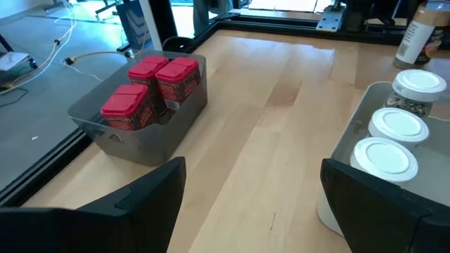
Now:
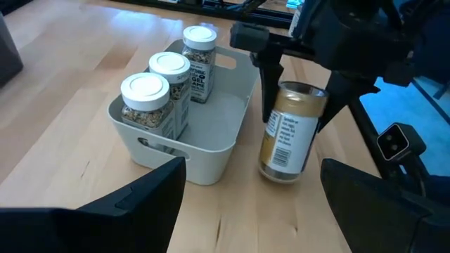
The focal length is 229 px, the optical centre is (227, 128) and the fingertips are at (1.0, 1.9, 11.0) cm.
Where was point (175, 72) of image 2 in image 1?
[413, 138]
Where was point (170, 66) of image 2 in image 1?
[405, 130]
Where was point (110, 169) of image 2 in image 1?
[298, 227]
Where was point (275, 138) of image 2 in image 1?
out of view
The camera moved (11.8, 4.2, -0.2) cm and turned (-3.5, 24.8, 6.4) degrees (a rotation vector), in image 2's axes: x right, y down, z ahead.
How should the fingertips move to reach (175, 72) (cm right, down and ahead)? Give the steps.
Match in image 1: (413, 138)
Lens distortion: small
Without the rotation = (413, 138) rotated by (3.5, -24.8, -6.4) degrees = (285, 111)
Shift in x = 285 - 175 = 110 px
Pixels from centre = 285 - 227 = 58 px
Depth = (focal length * move right - pixels from centre * move ahead) / shift = (229 * 11.8 - 58 * (-0.2)) / 110 = (2702.2 - (-11.6)) / 110 = 2713.8 / 110 = 24.7 cm
Right of the camera ~ -5.6 cm
Down from the camera ~ -6.2 cm
From the fingertips = (right, down, depth) - fingertips = (-5.6, -6.2, 24.7) - (1.0, 1.9, 11.0) = (-6.6, -8.1, 13.7) cm
Between the fingers? no
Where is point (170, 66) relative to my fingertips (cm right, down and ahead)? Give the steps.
Match in image 1: (405, 130)
Lens distortion: small
Without the rotation = (405, 130) rotated by (3.5, -24.8, -6.4) degrees = (279, 106)
Shift in x = 279 - 170 = 109 px
Pixels from centre = 279 - 227 = 52 px
Depth = (focal length * move right - pixels from centre * move ahead) / shift = (229 * 11.8 - 52 * (-0.2)) / 109 = (2702.2 - (-10.4)) / 109 = 2712.6 / 109 = 24.9 cm
Right of the camera = (x - centre x) * depth / focal length = (170 - 227) * 24.9 / 229 = -6.2 cm
Down from the camera = (y - centre y) * depth / focal length = (66 - 128) * 24.9 / 229 = -6.7 cm
From the fingertips = (right, down, depth) - fingertips = (-6.2, -6.7, 24.9) - (1.0, 1.9, 11.0) = (-7.2, -8.6, 13.9) cm
Between the fingers? no
